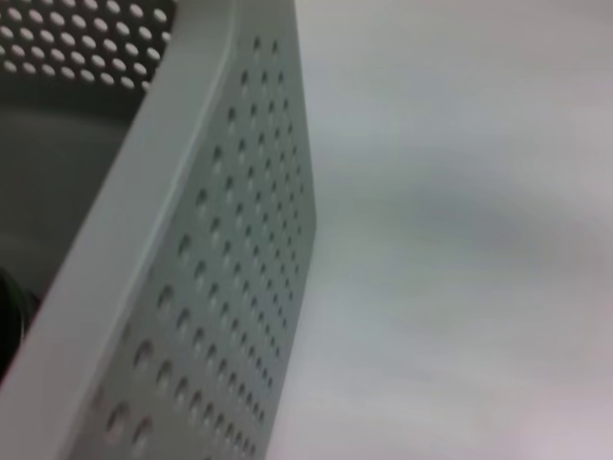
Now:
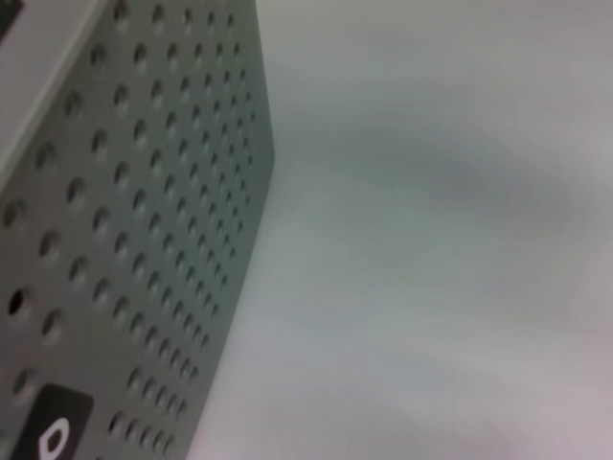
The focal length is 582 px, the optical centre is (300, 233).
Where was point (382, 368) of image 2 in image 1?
[437, 436]
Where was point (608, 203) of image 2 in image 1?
out of view
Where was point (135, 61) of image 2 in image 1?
[213, 164]
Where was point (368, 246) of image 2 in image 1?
[414, 308]
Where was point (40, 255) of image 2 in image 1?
[134, 367]
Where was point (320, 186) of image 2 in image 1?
[361, 247]
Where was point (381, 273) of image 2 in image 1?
[429, 336]
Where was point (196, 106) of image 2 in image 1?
[258, 191]
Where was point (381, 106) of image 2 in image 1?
[418, 165]
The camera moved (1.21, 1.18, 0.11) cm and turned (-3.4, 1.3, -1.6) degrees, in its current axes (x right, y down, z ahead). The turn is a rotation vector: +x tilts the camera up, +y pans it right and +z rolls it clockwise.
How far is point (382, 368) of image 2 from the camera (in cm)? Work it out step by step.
Match in image 1: (437, 436)
Lens distortion: small
Corrected for the turn = (437, 436) rotated by (3.4, -1.3, 1.6) degrees = (416, 401)
Shift in x = 416 − 382 = 34 px
Pixels from centre = 416 − 300 = 116 px
Depth = (focal length × move right − pixels from centre × move ahead) ÷ shift = (582 × 1.21 − 116 × 0.11) ÷ 34 = (704.22 − 12.76) ÷ 34 = 691.46 ÷ 34 = 20.3 cm
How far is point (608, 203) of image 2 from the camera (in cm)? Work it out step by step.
Match in image 1: out of view, so can't triangulate
Estimated depth ≈ 23.5 cm
